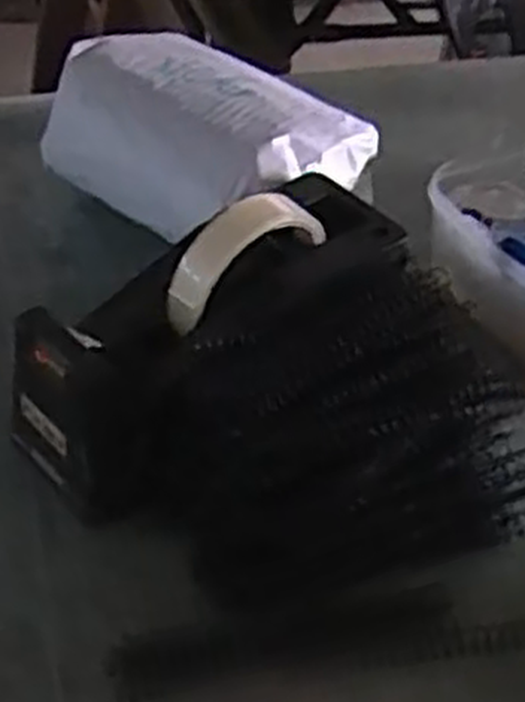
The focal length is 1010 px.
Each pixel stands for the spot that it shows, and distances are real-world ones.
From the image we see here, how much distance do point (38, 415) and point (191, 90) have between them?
0.249m

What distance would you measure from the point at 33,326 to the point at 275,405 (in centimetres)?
11.8

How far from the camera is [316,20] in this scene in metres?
1.562

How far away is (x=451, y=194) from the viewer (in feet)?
2.013

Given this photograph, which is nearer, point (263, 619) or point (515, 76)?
point (263, 619)

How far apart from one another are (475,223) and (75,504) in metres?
0.286

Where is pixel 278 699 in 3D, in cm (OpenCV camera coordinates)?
(0.6, 14.5, 41.4)

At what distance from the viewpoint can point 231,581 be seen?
44.6cm

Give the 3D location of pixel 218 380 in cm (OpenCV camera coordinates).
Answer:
(-2.0, 1.3, 44.5)

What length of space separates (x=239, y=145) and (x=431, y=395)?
0.192 metres

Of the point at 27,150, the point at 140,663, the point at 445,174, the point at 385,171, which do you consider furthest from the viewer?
the point at 385,171

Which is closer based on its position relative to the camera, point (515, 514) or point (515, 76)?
point (515, 514)

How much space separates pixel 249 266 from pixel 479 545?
172 millimetres

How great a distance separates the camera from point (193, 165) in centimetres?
59.5

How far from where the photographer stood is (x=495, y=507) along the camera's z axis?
49.2 cm

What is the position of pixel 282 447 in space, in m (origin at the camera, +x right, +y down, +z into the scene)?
(0.009, 0.043, 0.448)

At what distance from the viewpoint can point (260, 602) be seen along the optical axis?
0.444 m

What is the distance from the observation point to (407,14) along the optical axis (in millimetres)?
1503

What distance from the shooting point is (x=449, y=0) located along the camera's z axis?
1.399 meters

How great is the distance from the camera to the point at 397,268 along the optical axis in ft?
1.701

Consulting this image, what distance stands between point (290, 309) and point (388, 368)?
5.5 centimetres

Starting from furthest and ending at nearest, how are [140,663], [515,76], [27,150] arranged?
[515,76] → [27,150] → [140,663]

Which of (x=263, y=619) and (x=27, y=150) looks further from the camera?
(x=27, y=150)
